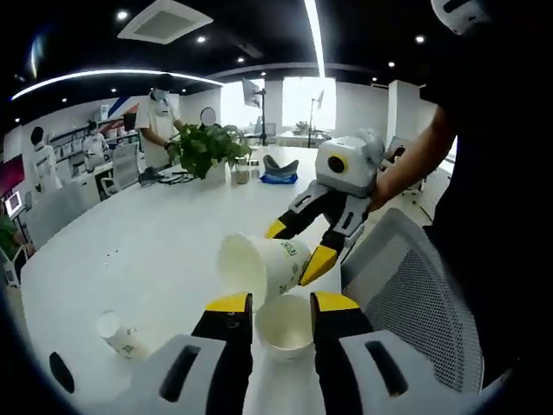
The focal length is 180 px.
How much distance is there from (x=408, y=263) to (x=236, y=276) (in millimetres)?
267

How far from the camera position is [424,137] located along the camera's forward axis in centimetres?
25.4

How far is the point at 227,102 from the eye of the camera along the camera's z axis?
5.207 metres

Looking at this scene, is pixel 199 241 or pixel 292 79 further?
pixel 292 79

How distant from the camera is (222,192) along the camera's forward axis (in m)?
0.767

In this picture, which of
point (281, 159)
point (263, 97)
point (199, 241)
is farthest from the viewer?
point (263, 97)

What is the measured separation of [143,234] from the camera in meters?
0.466

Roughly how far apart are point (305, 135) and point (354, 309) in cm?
387.2

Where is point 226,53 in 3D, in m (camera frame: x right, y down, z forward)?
(-1.311, -3.923, 3.319)

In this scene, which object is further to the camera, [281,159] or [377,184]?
[281,159]

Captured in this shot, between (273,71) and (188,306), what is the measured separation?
20.214 feet

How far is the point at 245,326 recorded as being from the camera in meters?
0.070

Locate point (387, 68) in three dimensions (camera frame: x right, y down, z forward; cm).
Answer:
(285.4, -361.0, 304.1)

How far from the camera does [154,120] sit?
3.813 feet

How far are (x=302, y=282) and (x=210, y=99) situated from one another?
269.53 inches

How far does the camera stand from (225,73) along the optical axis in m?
4.371

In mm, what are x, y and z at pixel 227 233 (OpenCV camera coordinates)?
(-135, 73, 494)

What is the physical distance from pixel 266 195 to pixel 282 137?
3.128 meters

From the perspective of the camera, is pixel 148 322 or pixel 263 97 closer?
pixel 148 322

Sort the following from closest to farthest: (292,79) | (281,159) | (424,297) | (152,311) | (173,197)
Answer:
(424,297), (152,311), (173,197), (281,159), (292,79)

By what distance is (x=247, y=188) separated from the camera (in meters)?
0.809

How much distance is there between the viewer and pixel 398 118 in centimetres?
353.0

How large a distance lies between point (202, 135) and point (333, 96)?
541.8 centimetres
